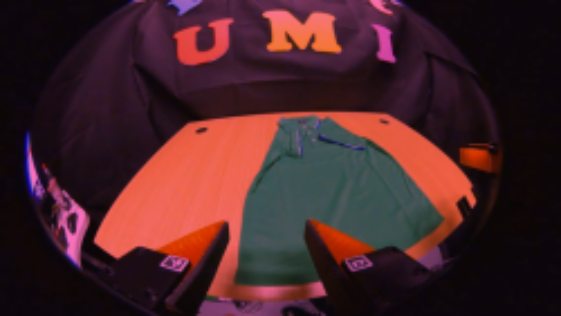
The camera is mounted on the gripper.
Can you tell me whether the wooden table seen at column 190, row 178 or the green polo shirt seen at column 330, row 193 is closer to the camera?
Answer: the green polo shirt
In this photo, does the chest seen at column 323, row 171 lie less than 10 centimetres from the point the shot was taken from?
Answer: no
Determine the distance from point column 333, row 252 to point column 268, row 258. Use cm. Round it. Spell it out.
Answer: fourteen centimetres
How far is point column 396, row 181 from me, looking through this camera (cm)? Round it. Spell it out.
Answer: twenty-nine centimetres
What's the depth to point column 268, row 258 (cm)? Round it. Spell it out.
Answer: nineteen centimetres
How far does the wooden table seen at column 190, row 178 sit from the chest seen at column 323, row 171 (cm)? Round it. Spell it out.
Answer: thirty-two centimetres
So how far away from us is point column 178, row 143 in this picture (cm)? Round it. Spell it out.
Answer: fifty-one centimetres
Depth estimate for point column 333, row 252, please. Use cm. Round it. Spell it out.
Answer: nine centimetres
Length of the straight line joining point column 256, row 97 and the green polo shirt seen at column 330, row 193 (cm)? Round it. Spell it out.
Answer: fifty-eight centimetres
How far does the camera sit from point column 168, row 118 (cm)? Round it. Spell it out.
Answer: sixty-six centimetres
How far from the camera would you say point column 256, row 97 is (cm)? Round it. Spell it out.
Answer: sixty-six centimetres
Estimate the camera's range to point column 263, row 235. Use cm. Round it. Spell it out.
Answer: twenty-two centimetres
